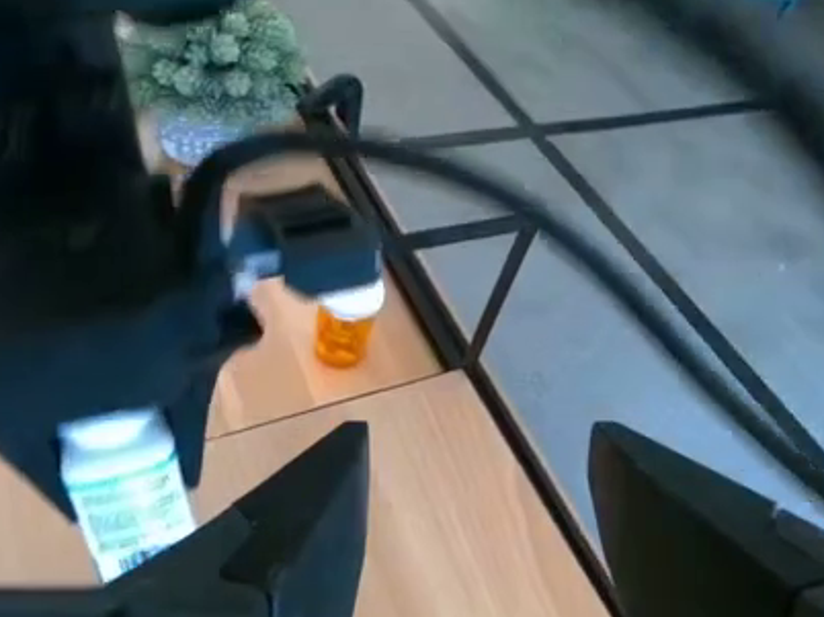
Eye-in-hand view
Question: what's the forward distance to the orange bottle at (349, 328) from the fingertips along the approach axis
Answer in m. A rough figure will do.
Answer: ~0.33 m

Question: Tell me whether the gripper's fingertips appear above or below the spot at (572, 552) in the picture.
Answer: Above

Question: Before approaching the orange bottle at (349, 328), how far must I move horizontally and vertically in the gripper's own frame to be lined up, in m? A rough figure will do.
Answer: Left: 0.05 m / down: 0.09 m

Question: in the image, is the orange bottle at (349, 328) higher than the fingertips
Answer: Yes

